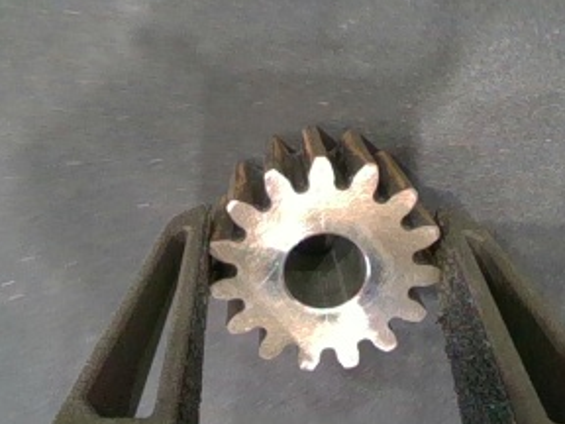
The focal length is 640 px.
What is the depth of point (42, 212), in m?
0.136
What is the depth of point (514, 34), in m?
0.123
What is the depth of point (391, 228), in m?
0.114
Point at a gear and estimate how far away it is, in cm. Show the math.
Pixel: (326, 226)
Opposite edges: (210, 248), (426, 248)
Size in pixels = 426 - 210 = 216 px
True size ≈ 3.9 cm
Depth = focal length × true size / size in pixels = 640 × 3.9 / 216 = 11.6 cm
